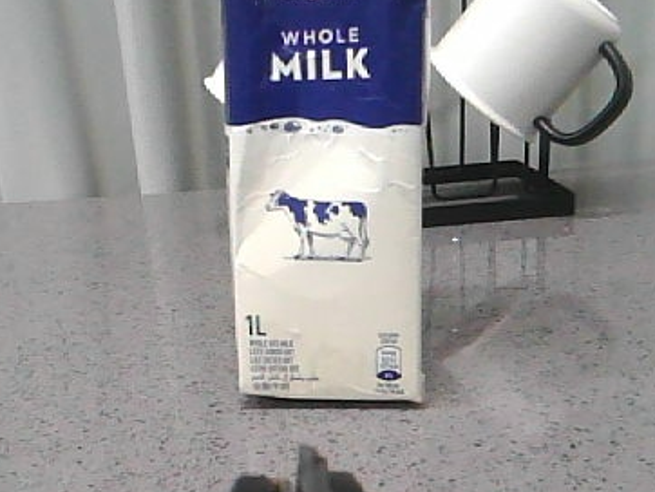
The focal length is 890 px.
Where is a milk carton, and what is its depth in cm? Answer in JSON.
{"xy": [326, 170], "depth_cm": 32.4}
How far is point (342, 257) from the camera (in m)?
0.333
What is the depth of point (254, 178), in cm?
33.0
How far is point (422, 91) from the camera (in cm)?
31.3
